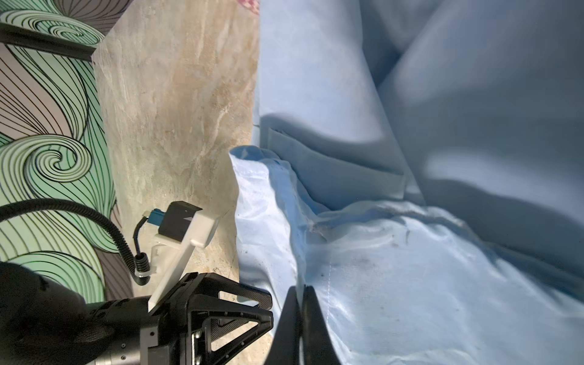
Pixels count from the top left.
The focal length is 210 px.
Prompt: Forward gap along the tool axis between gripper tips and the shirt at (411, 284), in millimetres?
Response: Something like 17mm.

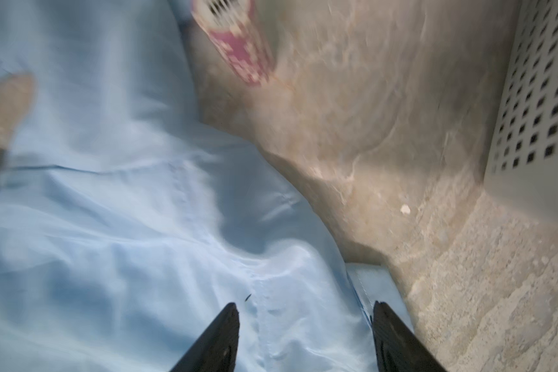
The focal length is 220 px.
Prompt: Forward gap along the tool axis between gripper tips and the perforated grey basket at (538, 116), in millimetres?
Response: Something like 71mm.

